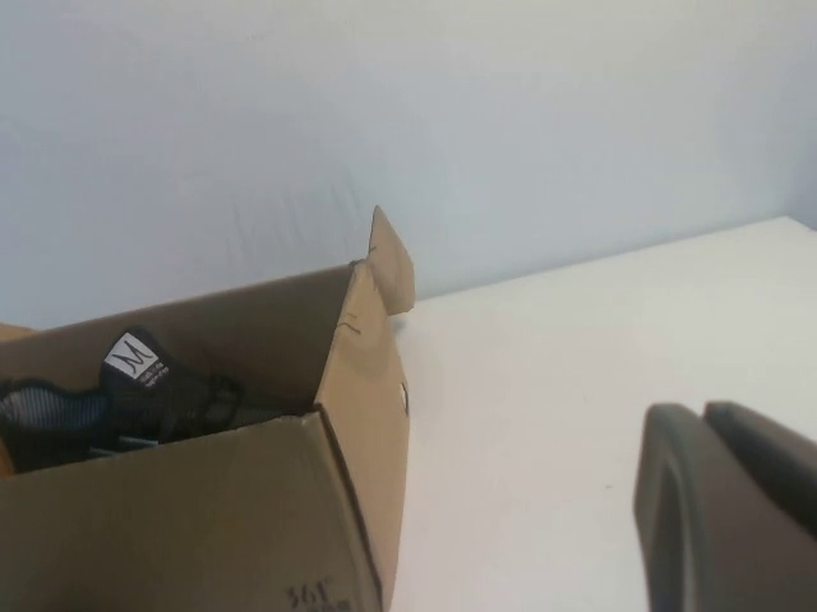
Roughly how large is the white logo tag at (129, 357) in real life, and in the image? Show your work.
Physical size ≈ 2.5 cm
Endpoints: (114, 345), (144, 369)
Size in the image = √((144 − 114)² + (369 − 345)²) = 38 px
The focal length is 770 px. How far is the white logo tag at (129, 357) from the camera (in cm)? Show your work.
Depth = focal length × physical size ÷ size in the image = 770 × 2.5 ÷ 38 = 50.7 cm
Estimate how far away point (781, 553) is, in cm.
7.5
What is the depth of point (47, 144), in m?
0.707
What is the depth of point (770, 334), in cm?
57.6
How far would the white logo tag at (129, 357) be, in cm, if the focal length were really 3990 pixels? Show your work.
Depth = focal length × physical size ÷ size in the image = 3990 × 2.5 ÷ 38 = 262.5 cm
